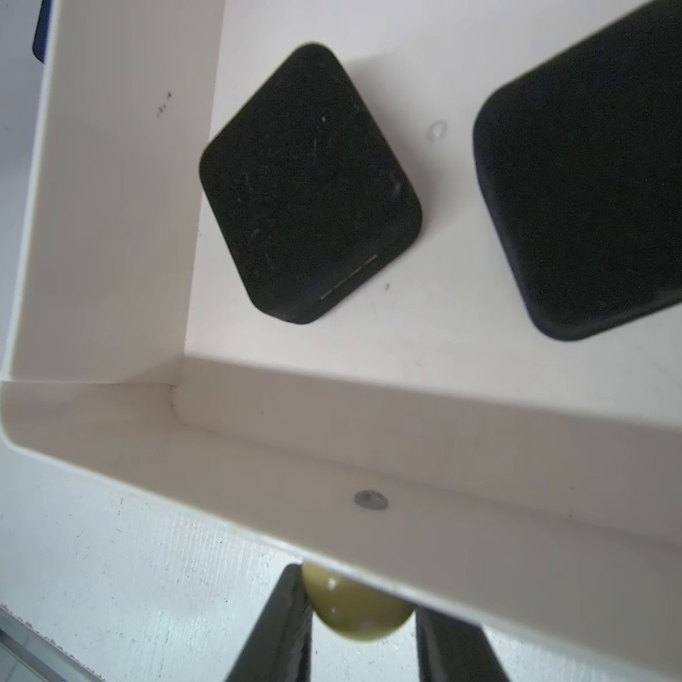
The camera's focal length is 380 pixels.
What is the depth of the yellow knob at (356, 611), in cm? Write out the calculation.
True size ~ 2.0 cm
Edges: (306, 590), (397, 628)
Size in the image = sqrt((397 - 306)**2 + (628 - 590)**2) = 99 px
Distance from the camera = focal length * true size / size in the image = 380 * 2.0 / 99 = 7.7 cm
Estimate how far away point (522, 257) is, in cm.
9.1
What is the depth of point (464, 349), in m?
0.111
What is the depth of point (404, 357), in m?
0.117
